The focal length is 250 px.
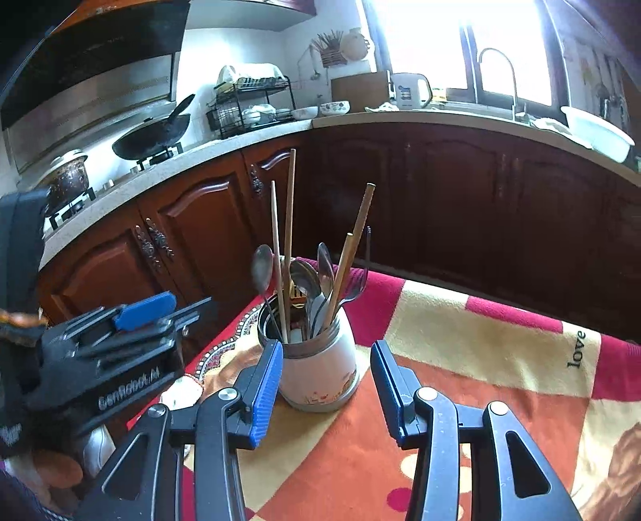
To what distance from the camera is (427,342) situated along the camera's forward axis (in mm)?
299

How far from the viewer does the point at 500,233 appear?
737 millimetres

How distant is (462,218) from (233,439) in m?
0.984

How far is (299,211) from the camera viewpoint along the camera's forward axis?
1070 millimetres

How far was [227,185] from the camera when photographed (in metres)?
0.731

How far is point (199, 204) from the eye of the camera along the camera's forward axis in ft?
2.204

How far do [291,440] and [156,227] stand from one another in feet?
2.116

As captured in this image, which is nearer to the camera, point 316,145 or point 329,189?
point 316,145

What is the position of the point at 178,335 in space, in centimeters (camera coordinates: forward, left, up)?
(12.1, 8.2, -2.9)

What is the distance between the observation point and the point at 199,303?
148 mm

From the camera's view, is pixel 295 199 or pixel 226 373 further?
pixel 295 199

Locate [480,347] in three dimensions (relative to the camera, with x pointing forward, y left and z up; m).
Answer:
(0.266, -0.204, -0.081)

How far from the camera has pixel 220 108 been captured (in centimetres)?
99.4

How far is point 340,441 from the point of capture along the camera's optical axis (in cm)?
23.7

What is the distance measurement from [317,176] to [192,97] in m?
0.701

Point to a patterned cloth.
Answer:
(460, 337)

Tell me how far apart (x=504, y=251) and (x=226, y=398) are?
1.024 meters

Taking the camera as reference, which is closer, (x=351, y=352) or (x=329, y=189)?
(x=351, y=352)
